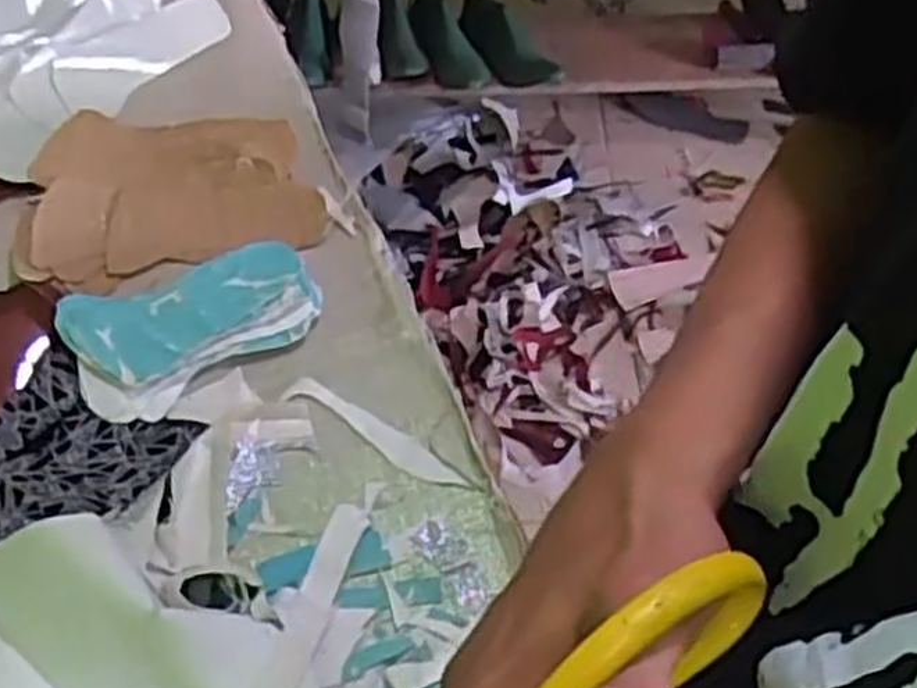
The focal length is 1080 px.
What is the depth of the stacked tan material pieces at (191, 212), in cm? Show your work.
Edge pixels: (21, 218), (328, 232)
Actual size ≈ 23.8 cm
Size in the image = √((328 - 21)² + (232 - 218)²) = 307 px
Depth = focal length × actual size / size in the image = 1080 × 23.8 / 307 = 83.7 cm
